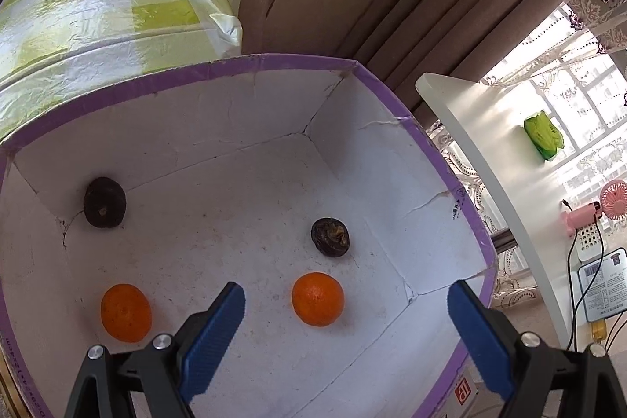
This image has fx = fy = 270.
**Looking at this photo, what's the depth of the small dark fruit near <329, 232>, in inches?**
Around 9.8 inches.

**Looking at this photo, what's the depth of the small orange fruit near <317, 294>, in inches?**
Around 7.9 inches.

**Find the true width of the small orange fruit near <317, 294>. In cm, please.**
Around 4.2 centimeters.

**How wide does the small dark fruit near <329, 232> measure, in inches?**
Around 1.4 inches.

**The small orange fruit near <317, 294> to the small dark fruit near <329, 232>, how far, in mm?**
Around 66 millimeters.

